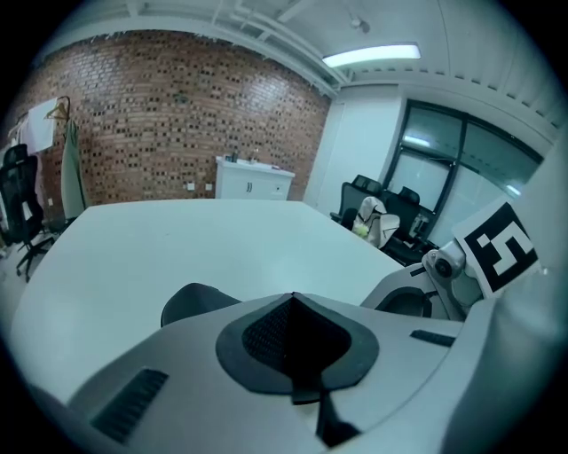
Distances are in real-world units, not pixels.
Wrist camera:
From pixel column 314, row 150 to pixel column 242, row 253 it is 273 centimetres.
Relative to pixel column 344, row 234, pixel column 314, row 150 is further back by 199 centimetres.
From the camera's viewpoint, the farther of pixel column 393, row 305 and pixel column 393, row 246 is pixel column 393, row 246.
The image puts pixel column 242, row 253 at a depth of 24 centimetres.
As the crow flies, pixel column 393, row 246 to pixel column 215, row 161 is 244 centimetres.
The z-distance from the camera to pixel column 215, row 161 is 157 centimetres.
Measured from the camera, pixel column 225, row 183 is 140 centimetres away.
